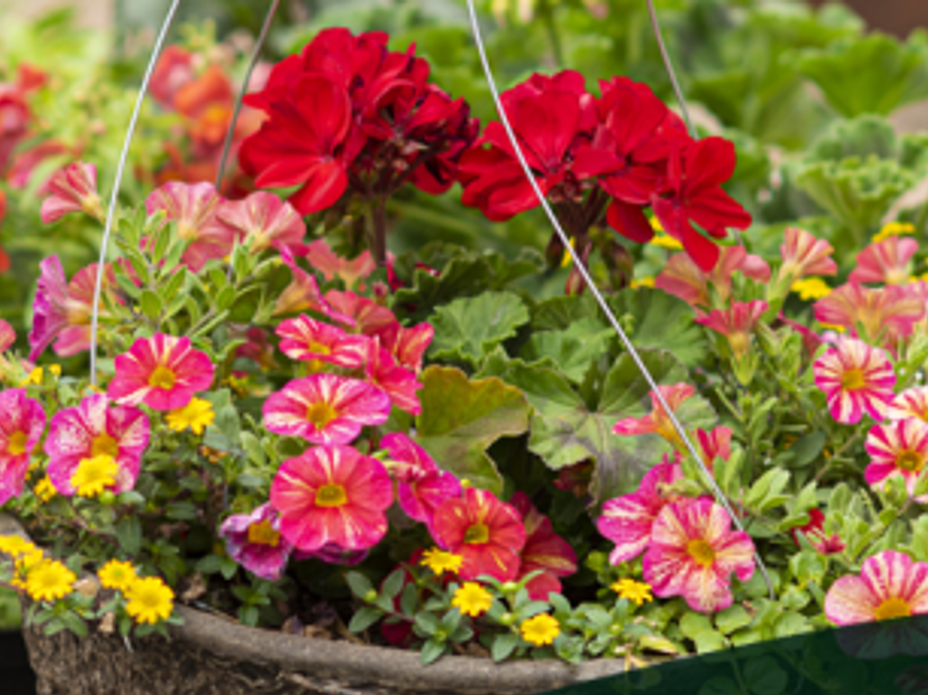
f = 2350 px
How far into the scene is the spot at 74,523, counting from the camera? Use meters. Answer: The spot at 74,523 has a depth from the camera of 0.65m.
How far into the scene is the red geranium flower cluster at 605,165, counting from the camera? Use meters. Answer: The red geranium flower cluster at 605,165 has a depth from the camera of 0.63m.
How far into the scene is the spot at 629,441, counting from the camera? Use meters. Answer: The spot at 629,441 has a depth from the camera of 0.65m.
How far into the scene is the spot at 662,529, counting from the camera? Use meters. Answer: The spot at 662,529 has a depth from the camera of 0.62m.
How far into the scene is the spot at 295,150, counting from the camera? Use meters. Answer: The spot at 295,150 has a depth from the camera of 0.65m.
